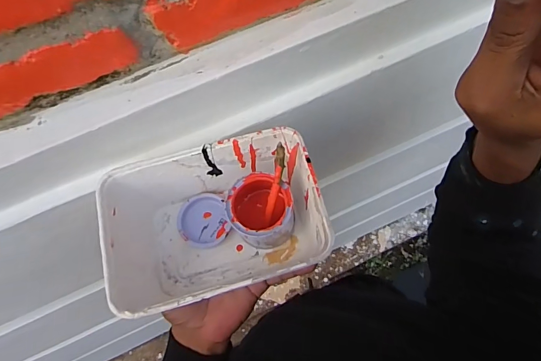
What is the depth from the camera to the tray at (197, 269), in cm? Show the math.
Opposite edges: (101, 251), (321, 193)
Actual span across the line of sight ≈ 20.3 cm
Span in the image = √((321 - 101)² + (251 - 193)²) = 228 px
Focal length ≈ 370 px
Distance from the camera = focal length × actual span / span in the image = 370 × 20.3 / 228 = 32.9 cm
